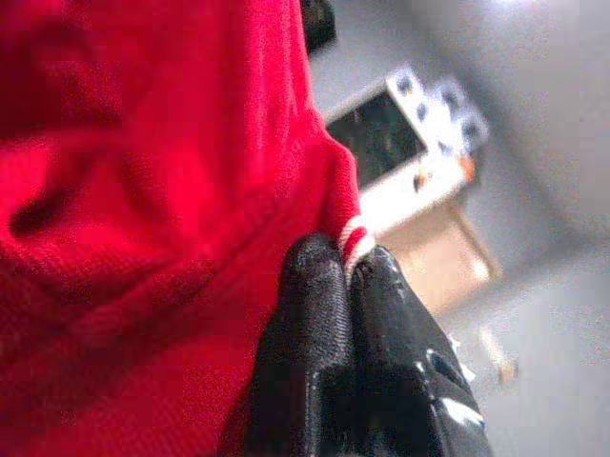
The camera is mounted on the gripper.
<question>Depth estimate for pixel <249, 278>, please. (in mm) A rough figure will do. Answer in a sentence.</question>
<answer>The estimated depth of pixel <249, 278> from the camera is 95 millimetres.</answer>
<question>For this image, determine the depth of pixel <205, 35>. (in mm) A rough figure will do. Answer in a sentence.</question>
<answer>Relative to the camera, pixel <205, 35> sits at a depth of 104 millimetres.</answer>
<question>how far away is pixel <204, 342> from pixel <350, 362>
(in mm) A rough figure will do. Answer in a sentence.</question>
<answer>A string stretched from pixel <350, 362> to pixel <204, 342> would measure 42 millimetres.</answer>
